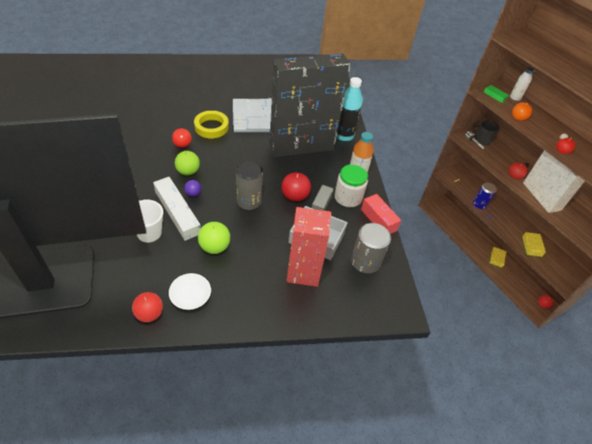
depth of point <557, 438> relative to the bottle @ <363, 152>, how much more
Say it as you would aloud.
sixty centimetres
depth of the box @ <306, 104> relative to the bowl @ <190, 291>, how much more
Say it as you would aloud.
twenty centimetres
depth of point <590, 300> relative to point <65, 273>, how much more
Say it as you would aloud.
one hundred twenty-four centimetres
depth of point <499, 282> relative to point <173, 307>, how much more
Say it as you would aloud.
one hundred twenty-seven centimetres
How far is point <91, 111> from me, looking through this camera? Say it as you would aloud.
one hundred forty-five centimetres
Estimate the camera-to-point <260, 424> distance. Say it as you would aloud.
one hundred seventy-nine centimetres
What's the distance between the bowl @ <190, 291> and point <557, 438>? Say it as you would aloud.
one hundred sixty-four centimetres
